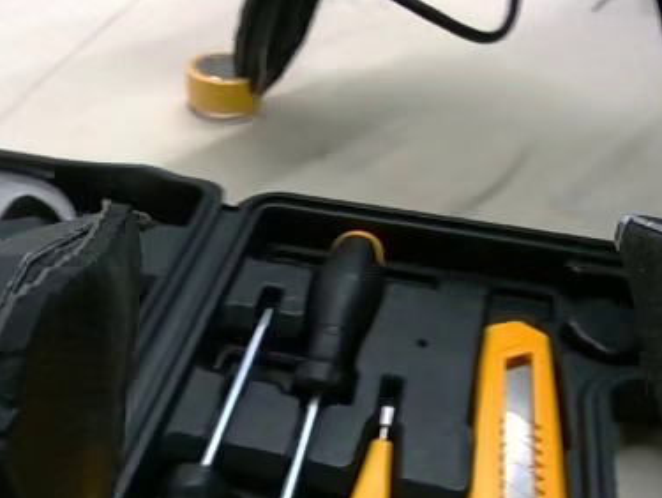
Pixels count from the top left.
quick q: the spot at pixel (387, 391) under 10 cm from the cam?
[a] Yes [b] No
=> [b] No
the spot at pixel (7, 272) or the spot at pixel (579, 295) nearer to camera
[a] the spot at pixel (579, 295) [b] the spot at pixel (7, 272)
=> [b] the spot at pixel (7, 272)
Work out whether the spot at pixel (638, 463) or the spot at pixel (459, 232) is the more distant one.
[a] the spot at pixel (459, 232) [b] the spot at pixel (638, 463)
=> [a] the spot at pixel (459, 232)
